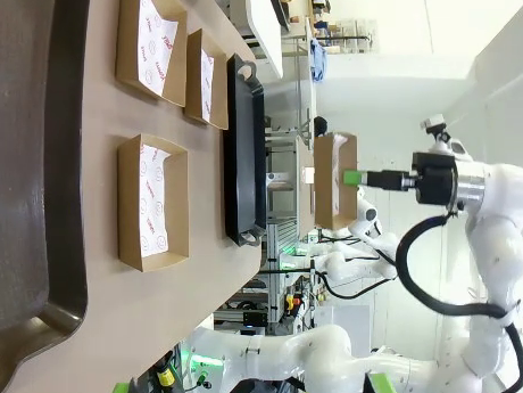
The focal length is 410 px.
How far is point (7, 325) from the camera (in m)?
0.256
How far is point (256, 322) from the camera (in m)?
2.739
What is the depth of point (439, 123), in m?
0.605
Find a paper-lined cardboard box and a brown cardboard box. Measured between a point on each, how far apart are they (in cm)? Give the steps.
Paper-lined cardboard box: pixel (200, 112), depth ≈ 58.5 cm
Brown cardboard box: pixel (175, 163), depth ≈ 52.3 cm
Offset in the image plane ≈ 9.5 cm
Depth offset = 58.5 - 52.3 = 6.2 cm
Straight-line distance = sqrt(offset in the image plane^2 + depth offset^2) = sqrt(9.5^2 + 6.2^2) = 11.3 cm
